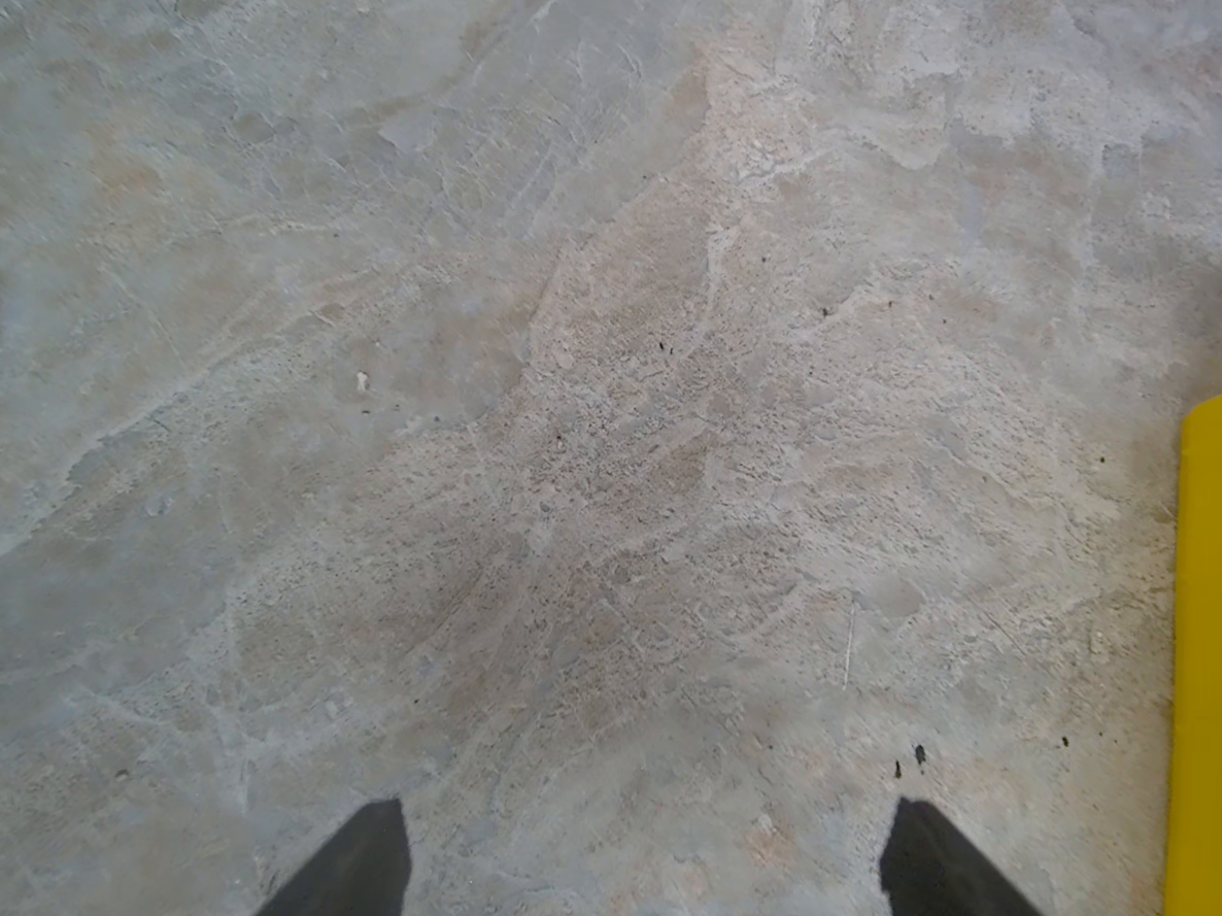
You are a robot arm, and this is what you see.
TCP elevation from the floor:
8.3 cm
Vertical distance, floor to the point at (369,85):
0.0 cm
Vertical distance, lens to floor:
18.6 cm
